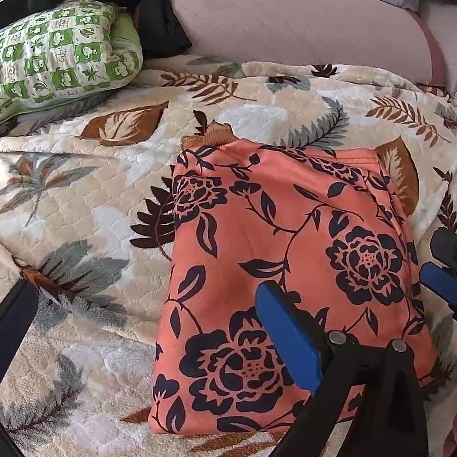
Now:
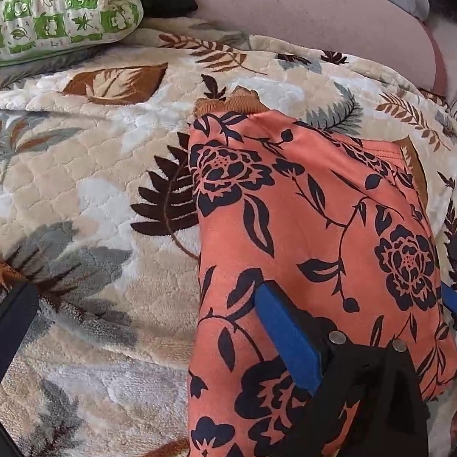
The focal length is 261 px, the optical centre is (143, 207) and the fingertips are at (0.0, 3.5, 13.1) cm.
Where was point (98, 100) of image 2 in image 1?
[108, 142]
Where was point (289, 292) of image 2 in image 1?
[229, 284]
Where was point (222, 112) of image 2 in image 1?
[197, 147]
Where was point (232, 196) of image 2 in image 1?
[192, 214]
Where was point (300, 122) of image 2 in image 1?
[266, 146]
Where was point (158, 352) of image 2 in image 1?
[140, 331]
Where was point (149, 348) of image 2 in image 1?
[134, 328]
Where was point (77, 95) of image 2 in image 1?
[91, 139]
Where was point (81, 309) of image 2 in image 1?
[89, 301]
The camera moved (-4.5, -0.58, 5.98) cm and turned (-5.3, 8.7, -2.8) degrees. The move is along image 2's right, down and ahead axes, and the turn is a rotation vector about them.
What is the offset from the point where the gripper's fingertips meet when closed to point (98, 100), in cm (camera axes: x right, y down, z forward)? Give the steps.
In image 1: (108, 142)
Lens distortion: too large to triangulate
Estimated depth ≈ 27.6 cm
Right of the camera ≈ -5.1 cm
Down from the camera ≈ -12.2 cm
Offset = (right, down, depth) - fingertips = (-5.1, -12.2, 27.6) - (0.0, 3.5, 13.1) = (-5.1, -15.7, 14.5) cm
Would the fingertips close on that exact spot? no
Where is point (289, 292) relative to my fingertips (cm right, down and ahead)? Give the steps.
In image 1: (229, 284)
Lens distortion: too large to triangulate
Estimated depth ≈ 11.2 cm
Right of the camera ≈ 7.4 cm
Down from the camera ≈ 4.3 cm
Offset = (right, down, depth) - fingertips = (7.4, 4.3, 11.2) - (0.0, 3.5, 13.1) = (7.4, 0.8, -1.9) cm
Would the fingertips close on that exact spot? no
